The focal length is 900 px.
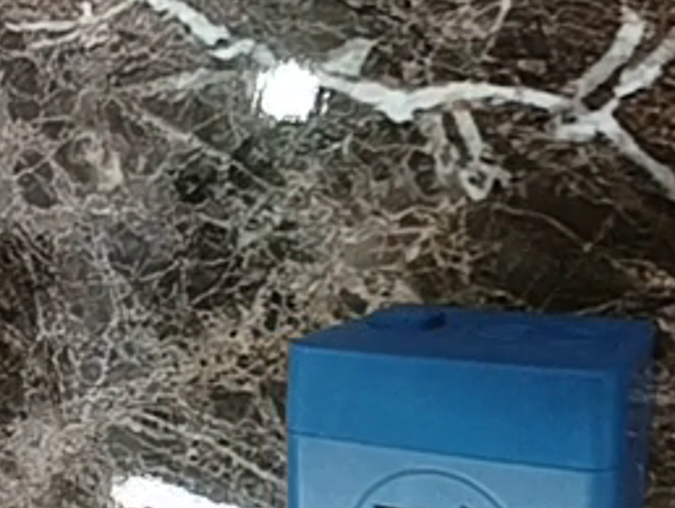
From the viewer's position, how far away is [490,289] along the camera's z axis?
19.9 cm

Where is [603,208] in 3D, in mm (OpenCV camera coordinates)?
(57, -10, 187)

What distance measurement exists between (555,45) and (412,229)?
0.053 m

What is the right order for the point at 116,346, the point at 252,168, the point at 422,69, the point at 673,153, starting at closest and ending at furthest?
the point at 673,153, the point at 422,69, the point at 252,168, the point at 116,346

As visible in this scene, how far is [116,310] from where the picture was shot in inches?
9.57

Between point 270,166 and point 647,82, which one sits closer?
point 647,82

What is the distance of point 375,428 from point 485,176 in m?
0.073

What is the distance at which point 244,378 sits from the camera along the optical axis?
0.745ft

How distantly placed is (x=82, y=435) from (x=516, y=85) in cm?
15.7

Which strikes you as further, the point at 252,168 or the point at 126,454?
the point at 126,454

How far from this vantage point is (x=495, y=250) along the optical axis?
19.8 cm

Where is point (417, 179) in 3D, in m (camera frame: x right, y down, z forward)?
(0.018, -0.017, 0.204)

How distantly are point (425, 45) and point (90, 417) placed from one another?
140 mm

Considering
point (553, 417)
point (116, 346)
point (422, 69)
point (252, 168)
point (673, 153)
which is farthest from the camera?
point (116, 346)

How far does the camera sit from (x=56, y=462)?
258mm

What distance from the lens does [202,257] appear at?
9.04 inches

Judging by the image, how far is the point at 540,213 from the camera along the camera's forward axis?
193 millimetres

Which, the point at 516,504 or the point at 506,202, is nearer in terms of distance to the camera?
the point at 516,504

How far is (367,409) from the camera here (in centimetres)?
14.9

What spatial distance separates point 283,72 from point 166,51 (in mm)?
36

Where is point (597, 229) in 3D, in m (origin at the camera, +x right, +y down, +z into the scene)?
(0.056, -0.005, 0.187)

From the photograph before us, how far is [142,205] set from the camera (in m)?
0.237
